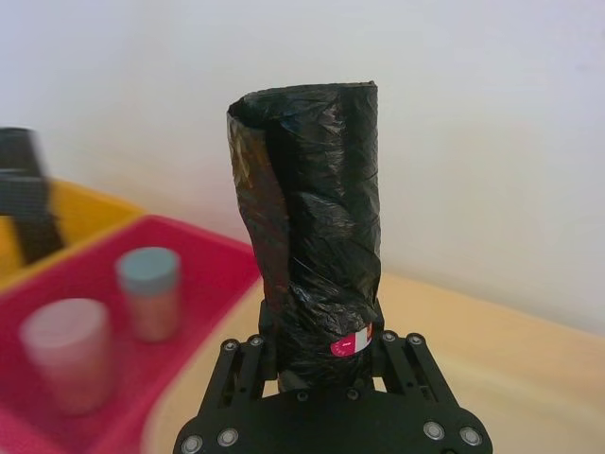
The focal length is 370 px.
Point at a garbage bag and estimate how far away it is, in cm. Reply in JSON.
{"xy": [301, 141], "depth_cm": 9.5}
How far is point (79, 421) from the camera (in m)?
0.271
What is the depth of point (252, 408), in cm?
10.9
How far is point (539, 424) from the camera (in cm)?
28.0
